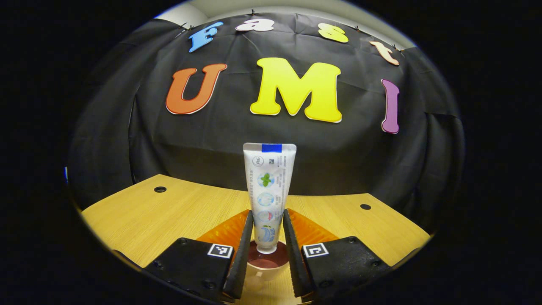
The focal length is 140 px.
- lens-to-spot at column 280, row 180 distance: 10.7 centimeters
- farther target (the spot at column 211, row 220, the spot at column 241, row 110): the spot at column 241, row 110
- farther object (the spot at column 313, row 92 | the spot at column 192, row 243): the spot at column 313, row 92
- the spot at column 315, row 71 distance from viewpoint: 41.0 centimeters
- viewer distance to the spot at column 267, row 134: 45.3 centimeters
